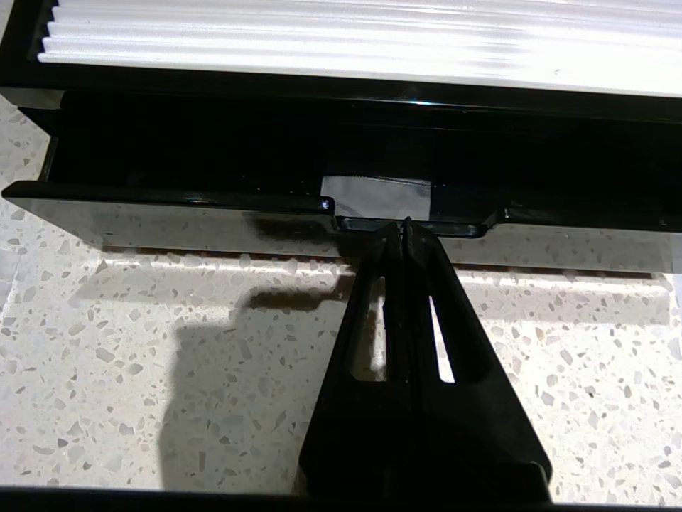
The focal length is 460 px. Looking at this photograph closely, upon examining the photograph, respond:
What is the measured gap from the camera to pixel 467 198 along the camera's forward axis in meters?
0.16

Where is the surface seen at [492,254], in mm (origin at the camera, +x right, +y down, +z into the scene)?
(49, -1, 147)

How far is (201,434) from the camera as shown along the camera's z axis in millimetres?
156

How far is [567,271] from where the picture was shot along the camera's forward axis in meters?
0.17

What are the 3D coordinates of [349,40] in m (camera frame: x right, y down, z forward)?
(0.002, -0.056, 0.120)

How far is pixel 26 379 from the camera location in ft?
0.53

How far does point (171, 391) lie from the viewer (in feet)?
0.53

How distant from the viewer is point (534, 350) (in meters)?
0.16

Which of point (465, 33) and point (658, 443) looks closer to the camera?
point (465, 33)

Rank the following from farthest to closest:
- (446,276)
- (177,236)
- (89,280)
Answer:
(89,280), (177,236), (446,276)

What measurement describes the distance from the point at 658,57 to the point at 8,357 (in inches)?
8.78

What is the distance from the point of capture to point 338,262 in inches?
6.78

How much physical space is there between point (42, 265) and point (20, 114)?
6.8cm

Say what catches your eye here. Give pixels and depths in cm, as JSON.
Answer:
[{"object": "silvery packet", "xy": [374, 197], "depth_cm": 16.0}]

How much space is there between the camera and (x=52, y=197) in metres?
0.12

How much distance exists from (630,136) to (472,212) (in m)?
0.06

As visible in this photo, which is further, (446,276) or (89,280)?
(89,280)

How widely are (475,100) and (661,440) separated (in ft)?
0.44
